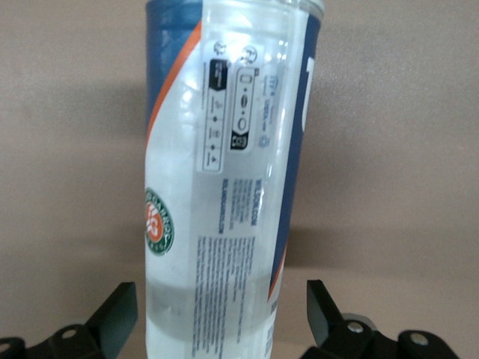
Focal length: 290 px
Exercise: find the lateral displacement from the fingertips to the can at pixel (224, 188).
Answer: Right: 4 mm
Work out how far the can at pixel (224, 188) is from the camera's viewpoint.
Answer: Approx. 105 mm
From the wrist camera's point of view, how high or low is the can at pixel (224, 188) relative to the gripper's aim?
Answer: Up: 63 mm
